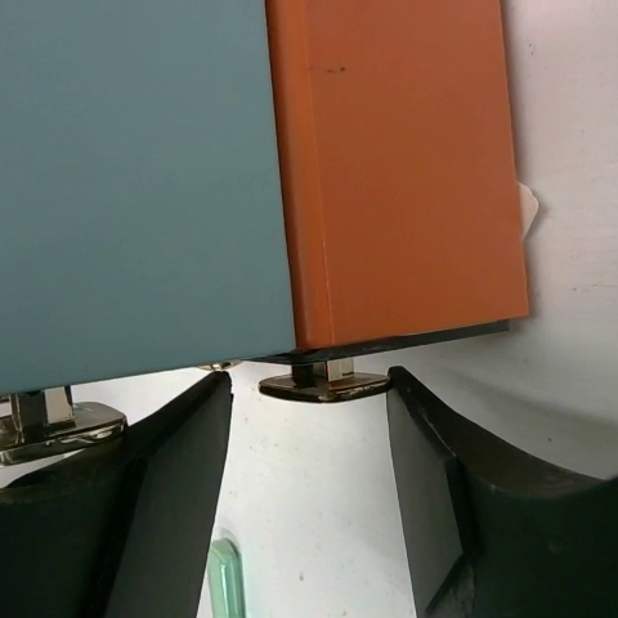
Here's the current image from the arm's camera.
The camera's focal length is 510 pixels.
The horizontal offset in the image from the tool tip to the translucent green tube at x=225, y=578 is 2.1 inches left.
